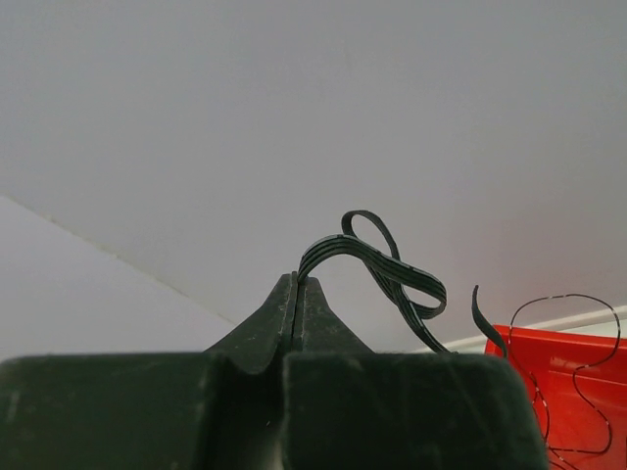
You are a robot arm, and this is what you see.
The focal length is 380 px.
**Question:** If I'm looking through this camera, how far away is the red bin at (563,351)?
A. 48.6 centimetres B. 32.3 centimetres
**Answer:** B

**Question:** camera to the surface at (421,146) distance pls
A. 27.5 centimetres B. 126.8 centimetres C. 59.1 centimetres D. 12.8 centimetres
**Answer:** A

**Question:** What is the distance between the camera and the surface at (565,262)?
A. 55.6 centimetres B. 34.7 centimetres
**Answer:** B

